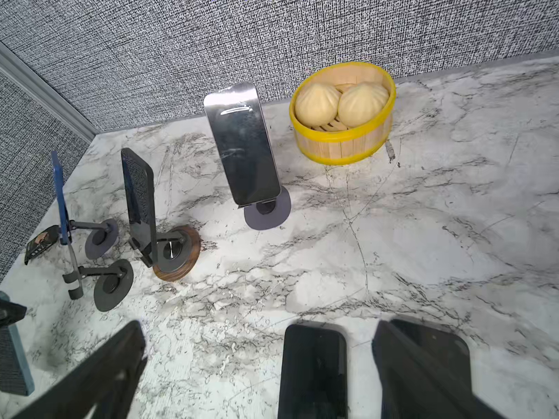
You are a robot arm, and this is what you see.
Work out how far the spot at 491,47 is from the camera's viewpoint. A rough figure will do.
43 centimetres
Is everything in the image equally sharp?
No, the gripper fingers close to the camera are blurry while the objects on the surface are fairly clear.
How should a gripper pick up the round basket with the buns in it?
Grip it gently by the side and keep it level so the buns don't tip out.
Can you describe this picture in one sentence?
A marble-patterned surface holds several phones, some on stands and some lying flat, along with a yellow-rimmed steamer basket of buns, with dark blurry gripper fingers in the foreground.
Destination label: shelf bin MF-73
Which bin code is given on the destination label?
MF-73
